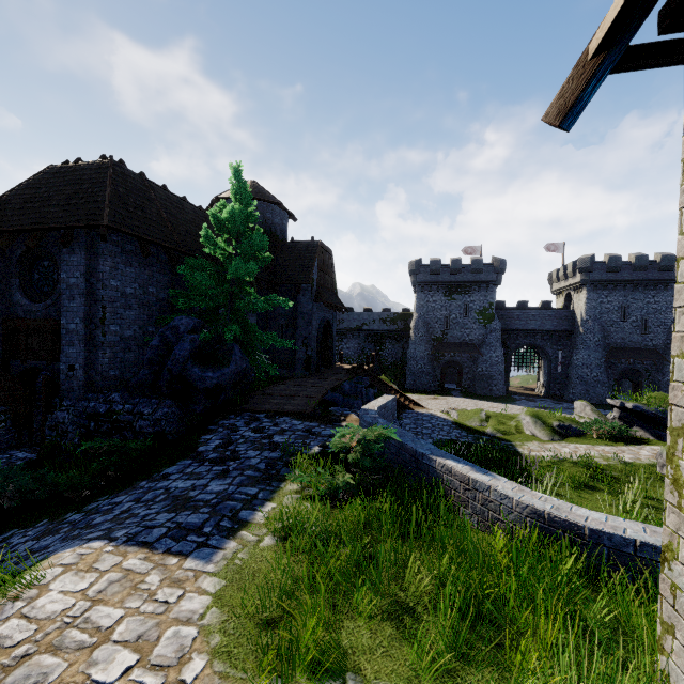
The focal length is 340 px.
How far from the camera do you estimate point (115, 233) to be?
37.4 feet

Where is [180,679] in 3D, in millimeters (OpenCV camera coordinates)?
(-1292, 2690, 2729)

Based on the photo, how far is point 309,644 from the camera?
2789mm

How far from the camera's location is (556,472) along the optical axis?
469 inches

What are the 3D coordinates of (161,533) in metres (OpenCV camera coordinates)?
(-2.45, 2.61, 4.66)

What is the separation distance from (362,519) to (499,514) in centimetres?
196

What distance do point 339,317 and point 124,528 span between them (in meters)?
46.2

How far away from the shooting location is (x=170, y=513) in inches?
209

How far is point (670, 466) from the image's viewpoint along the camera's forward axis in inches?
103

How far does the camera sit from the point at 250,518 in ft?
16.9

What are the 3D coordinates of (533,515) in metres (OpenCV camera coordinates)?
(2.49, 2.25, 4.43)

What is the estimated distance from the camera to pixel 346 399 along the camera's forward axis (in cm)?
1598

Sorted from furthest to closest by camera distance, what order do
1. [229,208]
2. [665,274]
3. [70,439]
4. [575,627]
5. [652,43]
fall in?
[665,274] → [229,208] → [70,439] → [575,627] → [652,43]

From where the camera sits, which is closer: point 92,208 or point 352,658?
point 352,658

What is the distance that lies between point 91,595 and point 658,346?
173 feet

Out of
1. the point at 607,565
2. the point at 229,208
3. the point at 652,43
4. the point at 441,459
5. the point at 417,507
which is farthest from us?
the point at 229,208

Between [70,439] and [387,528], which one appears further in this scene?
[70,439]

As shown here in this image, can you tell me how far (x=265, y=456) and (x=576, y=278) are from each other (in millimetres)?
47503

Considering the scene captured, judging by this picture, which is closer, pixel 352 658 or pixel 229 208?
pixel 352 658

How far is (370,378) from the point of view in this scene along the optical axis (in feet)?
80.9

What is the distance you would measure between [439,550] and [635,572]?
2070mm

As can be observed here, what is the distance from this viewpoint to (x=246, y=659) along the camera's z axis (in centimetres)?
279

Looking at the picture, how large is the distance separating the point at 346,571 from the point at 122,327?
11.4m
